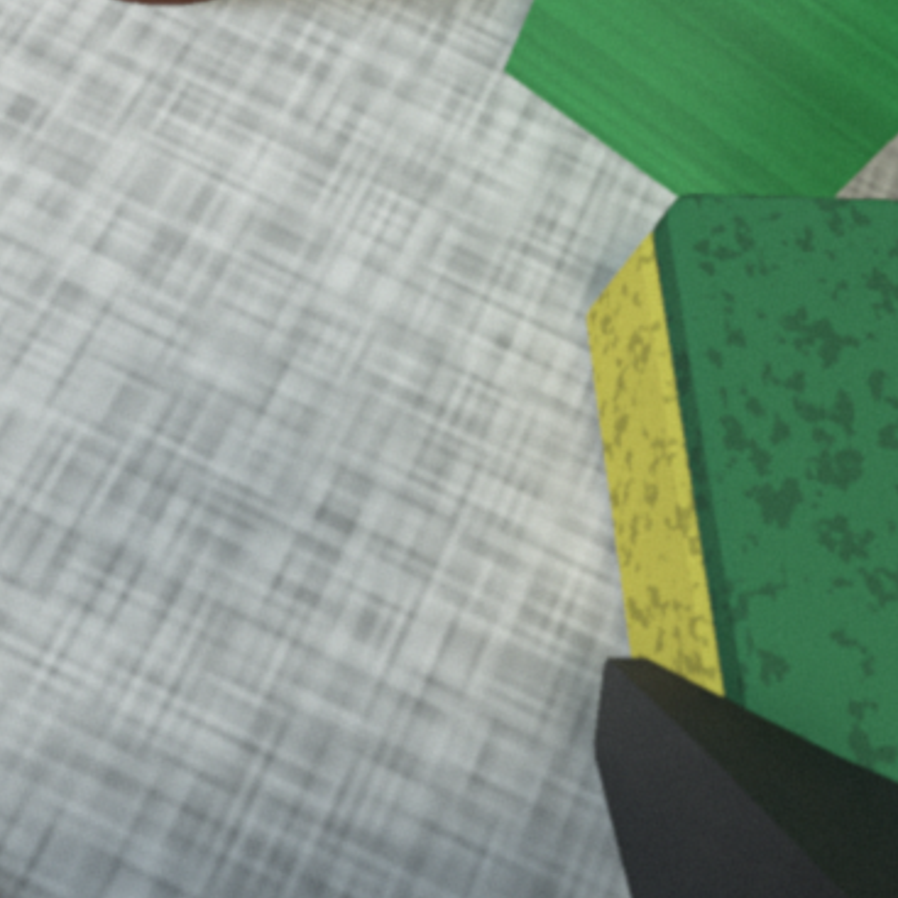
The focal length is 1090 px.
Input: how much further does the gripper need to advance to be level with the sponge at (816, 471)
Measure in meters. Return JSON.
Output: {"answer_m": 0.006}
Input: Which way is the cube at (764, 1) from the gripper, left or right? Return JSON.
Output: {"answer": "right"}
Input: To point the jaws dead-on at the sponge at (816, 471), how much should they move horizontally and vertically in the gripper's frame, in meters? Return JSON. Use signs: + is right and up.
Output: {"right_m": 0.063, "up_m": 0.024}
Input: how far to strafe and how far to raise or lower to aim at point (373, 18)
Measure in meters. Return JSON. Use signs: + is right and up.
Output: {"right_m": 0.022, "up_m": 0.065}
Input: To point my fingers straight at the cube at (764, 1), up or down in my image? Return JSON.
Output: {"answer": "up"}
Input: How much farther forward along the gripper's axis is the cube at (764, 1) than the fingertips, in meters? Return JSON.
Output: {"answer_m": 0.038}
